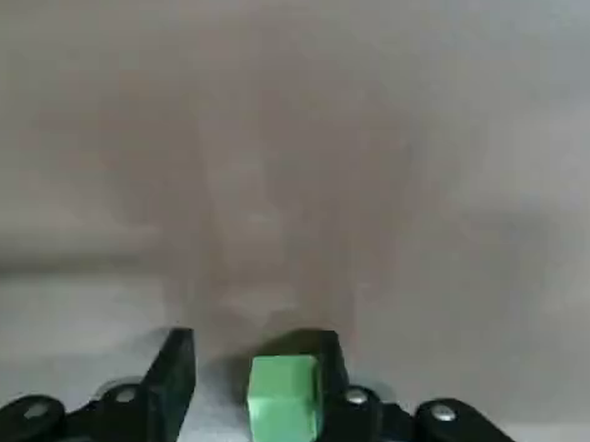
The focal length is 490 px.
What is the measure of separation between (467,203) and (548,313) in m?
0.046

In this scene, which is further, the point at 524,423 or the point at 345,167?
the point at 524,423

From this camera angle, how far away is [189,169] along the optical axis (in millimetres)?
141

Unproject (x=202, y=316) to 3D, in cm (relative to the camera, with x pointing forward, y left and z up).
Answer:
(15.7, 3.0, -3.1)

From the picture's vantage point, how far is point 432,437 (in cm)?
9.8

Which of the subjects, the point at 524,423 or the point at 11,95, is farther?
the point at 524,423

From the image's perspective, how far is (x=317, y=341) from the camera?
159mm

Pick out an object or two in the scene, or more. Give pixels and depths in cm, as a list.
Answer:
- green cube [282, 398]: 14.3 cm

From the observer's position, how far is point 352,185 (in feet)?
0.464

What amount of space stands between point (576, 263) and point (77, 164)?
0.152 meters

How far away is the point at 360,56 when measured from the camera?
0.424 ft

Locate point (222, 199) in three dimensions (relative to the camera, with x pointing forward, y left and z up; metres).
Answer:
(0.144, 0.022, 0.006)

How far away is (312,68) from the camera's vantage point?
0.428ft

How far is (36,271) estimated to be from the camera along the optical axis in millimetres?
154

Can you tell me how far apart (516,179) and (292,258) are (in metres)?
0.069

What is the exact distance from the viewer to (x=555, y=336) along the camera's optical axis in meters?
0.157

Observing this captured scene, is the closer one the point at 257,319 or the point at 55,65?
the point at 55,65
